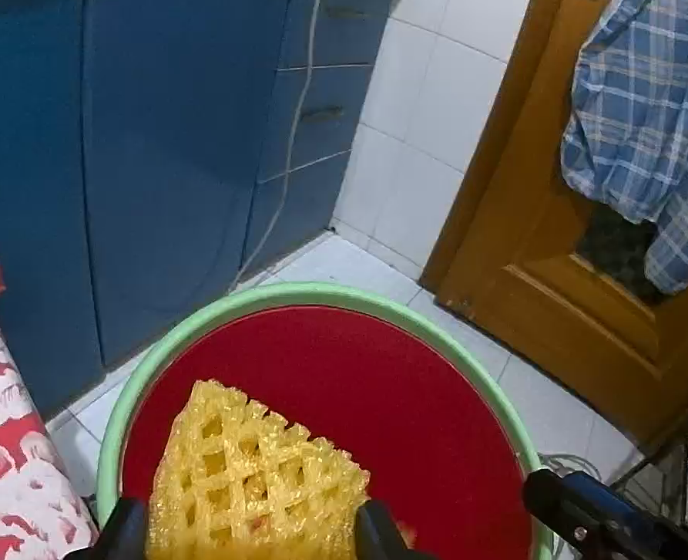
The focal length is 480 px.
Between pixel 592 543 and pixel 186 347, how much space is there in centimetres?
22.1

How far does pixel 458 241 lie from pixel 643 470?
0.767 meters

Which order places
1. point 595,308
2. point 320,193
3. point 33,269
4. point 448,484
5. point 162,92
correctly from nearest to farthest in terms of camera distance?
point 448,484
point 33,269
point 162,92
point 595,308
point 320,193

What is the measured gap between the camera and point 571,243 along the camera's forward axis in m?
0.992

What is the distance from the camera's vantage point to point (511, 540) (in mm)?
237

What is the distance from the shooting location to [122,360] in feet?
2.635

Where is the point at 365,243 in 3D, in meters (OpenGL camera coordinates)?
(0.062, 0.104, -1.348)

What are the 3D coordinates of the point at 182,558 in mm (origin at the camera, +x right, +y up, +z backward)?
(-39, -68, -98)

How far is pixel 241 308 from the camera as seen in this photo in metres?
0.275

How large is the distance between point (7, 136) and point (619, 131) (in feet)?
3.325

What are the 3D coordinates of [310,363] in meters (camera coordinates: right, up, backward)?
(-0.023, -0.057, -0.321)

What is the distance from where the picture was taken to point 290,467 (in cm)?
11.2

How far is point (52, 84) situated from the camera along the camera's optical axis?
0.431 meters

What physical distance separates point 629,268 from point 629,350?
0.204 metres

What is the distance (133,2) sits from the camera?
1.527 feet

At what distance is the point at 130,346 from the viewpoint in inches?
31.91

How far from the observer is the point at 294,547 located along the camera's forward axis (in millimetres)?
100

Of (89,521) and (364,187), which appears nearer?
(89,521)

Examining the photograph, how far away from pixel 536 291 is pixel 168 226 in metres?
0.823

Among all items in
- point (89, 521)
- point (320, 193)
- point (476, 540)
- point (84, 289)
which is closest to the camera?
point (89, 521)

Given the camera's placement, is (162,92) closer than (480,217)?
Yes

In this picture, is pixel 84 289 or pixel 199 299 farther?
pixel 199 299

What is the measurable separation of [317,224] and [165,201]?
23.64 inches
